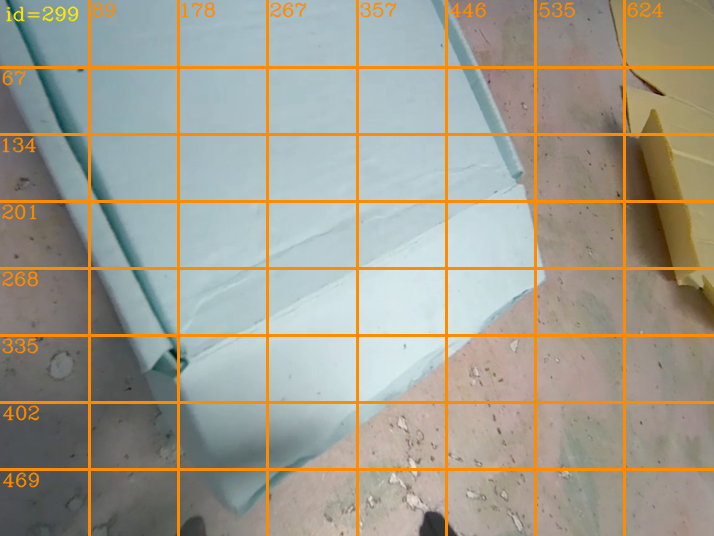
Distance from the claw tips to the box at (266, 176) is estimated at 8.6 centimeters.
